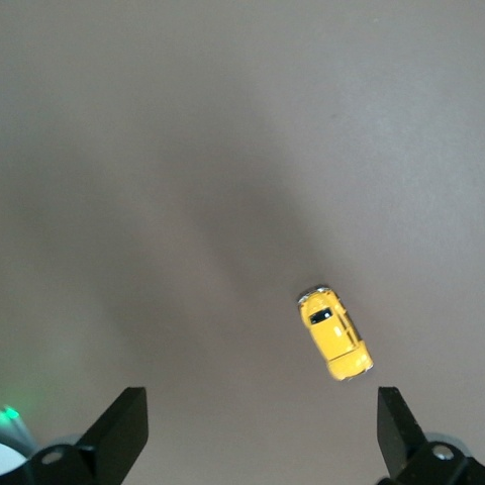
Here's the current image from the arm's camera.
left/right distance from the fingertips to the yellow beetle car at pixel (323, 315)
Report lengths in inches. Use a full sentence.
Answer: The horizontal offset in the image from the tool tip to the yellow beetle car at pixel (323, 315) is 1.9 in to the right.
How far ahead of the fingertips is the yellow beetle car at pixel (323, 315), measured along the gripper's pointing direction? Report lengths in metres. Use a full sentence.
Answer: Looking down the gripper's axis, the fingertips are behind the yellow beetle car at pixel (323, 315) by 0.249 m.
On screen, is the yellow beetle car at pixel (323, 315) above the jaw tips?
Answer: Yes.
